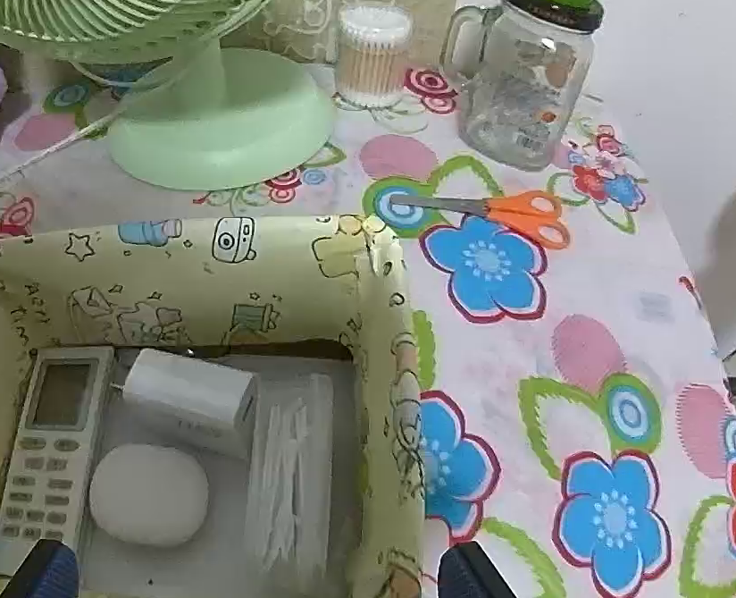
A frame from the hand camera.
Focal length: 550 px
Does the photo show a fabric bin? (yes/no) yes
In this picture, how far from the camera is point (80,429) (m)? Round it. around 0.23 metres
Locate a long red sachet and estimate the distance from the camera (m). can't see any long red sachet
